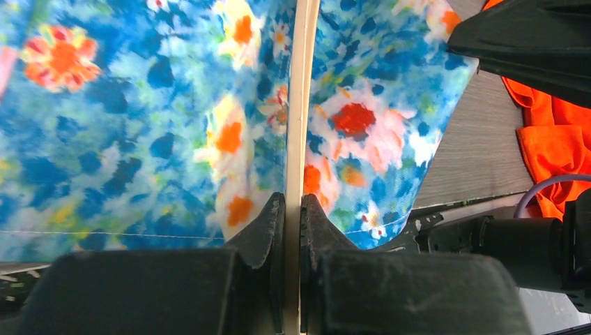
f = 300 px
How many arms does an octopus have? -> An octopus has eight arms.
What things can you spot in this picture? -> There is a blue floral cloth, a bright orange-red cloth, a thin pale strip down the middle, a cable and some black robot parts.
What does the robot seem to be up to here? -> It seems to be handling or arranging fabric, perhaps to fold it or spread it out.
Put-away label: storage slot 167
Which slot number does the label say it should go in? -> Slot 167
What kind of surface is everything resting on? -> Things rest on a flat greyish surface, part of which looks like wood grain.
The surface at (165, 180): less than 20 cm from camera? Answer yes or no. -> yes
